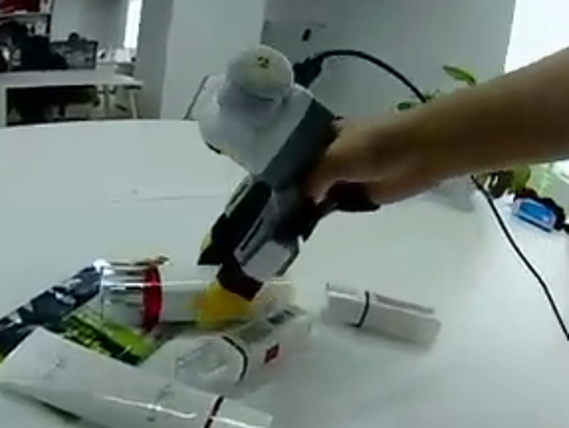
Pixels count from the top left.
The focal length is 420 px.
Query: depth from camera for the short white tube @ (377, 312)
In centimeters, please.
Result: About 38.2cm
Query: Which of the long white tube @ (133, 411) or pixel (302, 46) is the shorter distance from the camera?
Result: The long white tube @ (133, 411)
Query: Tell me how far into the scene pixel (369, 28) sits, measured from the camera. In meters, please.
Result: About 3.048m
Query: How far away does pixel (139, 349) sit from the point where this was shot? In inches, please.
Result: About 11.3in
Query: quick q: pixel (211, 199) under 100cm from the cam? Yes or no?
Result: Yes
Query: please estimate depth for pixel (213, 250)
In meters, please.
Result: About 0.346m
